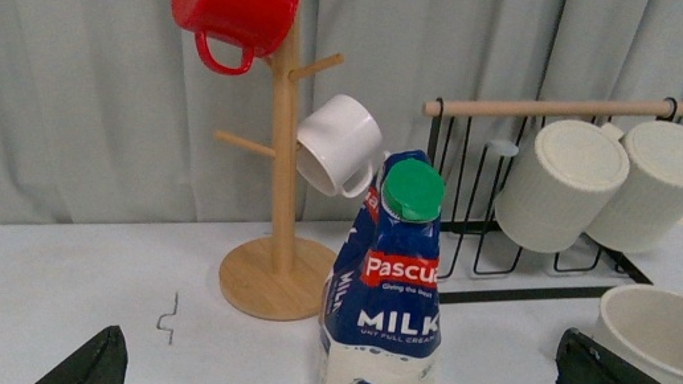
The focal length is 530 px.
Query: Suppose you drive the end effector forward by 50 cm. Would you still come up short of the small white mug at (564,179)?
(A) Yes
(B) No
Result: B
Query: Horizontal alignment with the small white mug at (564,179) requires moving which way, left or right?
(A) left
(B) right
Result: B
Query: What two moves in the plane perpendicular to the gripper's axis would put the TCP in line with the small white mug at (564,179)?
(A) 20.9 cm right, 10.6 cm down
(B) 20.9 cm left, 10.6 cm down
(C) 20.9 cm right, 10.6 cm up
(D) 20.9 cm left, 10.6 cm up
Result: A
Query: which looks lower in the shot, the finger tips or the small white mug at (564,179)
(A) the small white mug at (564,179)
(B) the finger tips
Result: B
